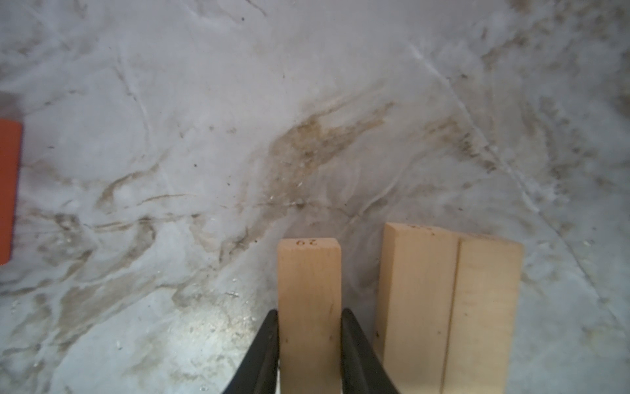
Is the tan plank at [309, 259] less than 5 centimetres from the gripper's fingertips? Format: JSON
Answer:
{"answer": true}
